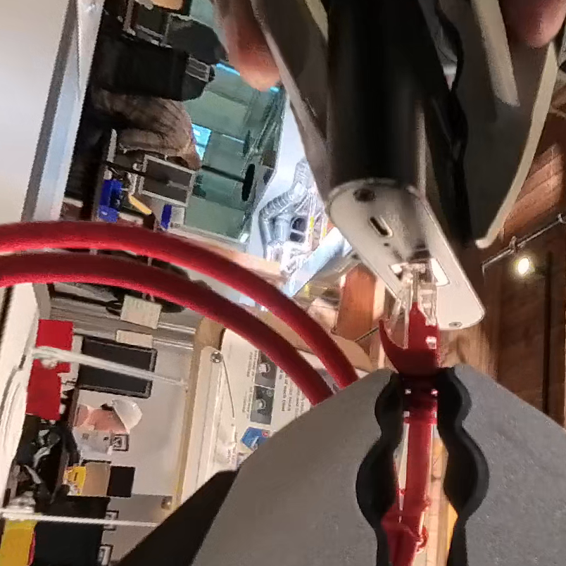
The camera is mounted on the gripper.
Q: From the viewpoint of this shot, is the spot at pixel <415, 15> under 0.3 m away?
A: yes
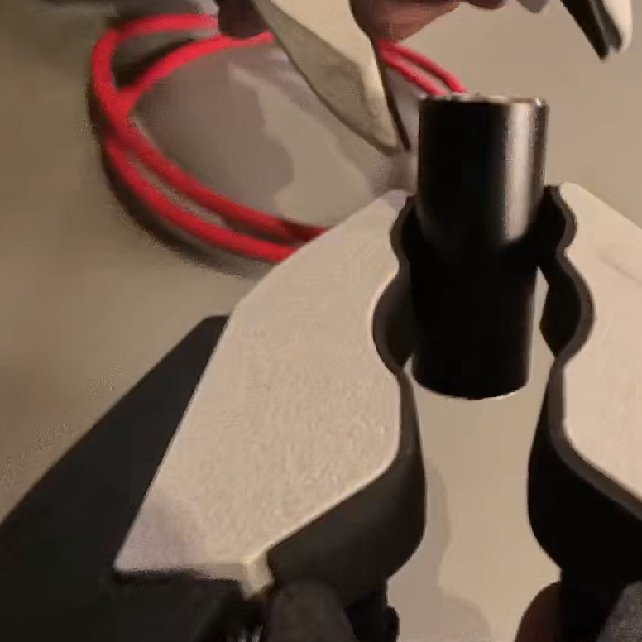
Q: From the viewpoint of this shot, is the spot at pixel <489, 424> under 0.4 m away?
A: yes
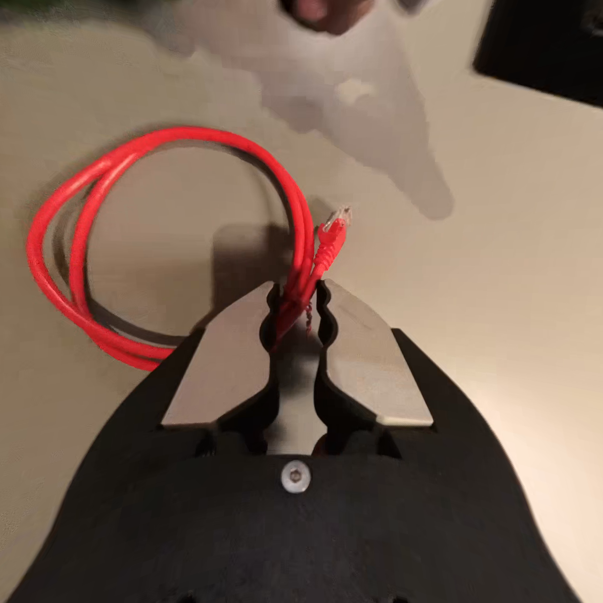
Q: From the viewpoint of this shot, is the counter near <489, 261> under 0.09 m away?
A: no
